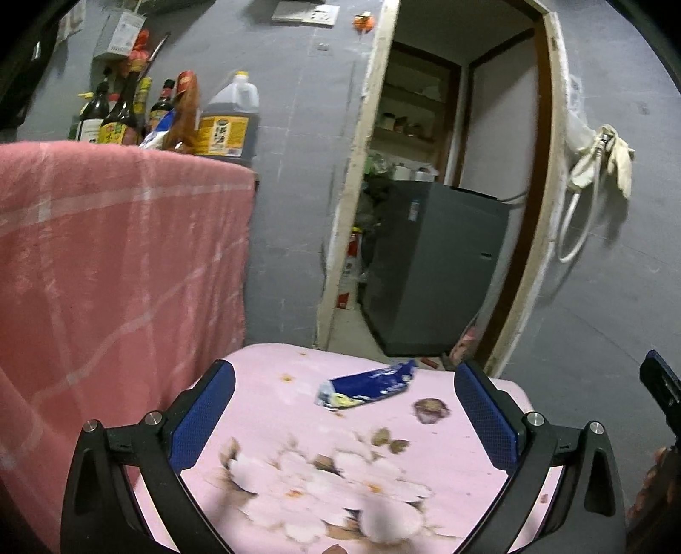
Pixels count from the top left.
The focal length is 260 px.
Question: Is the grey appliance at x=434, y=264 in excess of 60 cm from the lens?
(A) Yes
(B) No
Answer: A

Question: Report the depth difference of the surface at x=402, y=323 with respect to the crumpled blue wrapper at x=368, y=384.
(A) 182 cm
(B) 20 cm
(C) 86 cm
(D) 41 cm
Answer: C

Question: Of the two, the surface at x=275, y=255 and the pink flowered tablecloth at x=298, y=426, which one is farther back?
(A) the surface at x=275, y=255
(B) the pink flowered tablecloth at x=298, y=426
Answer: A

